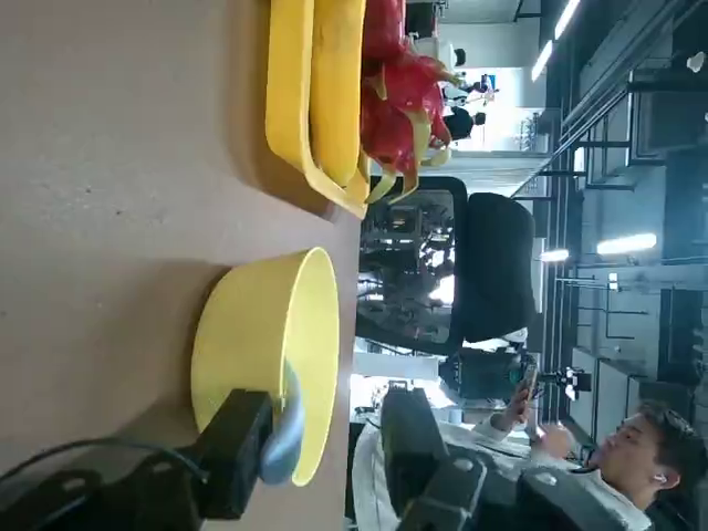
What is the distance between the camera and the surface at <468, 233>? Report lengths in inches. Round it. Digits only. 48
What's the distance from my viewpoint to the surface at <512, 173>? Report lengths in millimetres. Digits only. 6397
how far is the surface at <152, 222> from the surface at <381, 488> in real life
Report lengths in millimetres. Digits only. 1107
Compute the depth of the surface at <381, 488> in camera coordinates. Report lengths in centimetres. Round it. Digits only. 109
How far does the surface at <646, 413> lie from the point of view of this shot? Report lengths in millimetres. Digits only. 1169
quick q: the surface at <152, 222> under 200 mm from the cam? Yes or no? Yes
